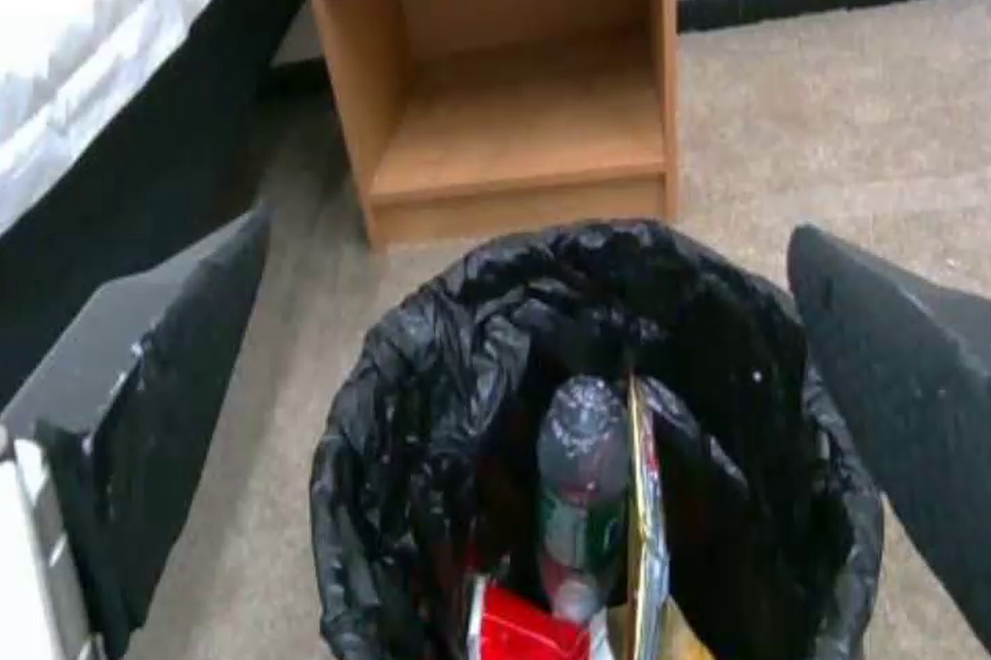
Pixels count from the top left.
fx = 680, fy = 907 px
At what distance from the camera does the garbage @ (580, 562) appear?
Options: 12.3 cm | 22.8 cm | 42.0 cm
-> 42.0 cm
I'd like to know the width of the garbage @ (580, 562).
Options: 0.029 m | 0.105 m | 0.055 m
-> 0.055 m
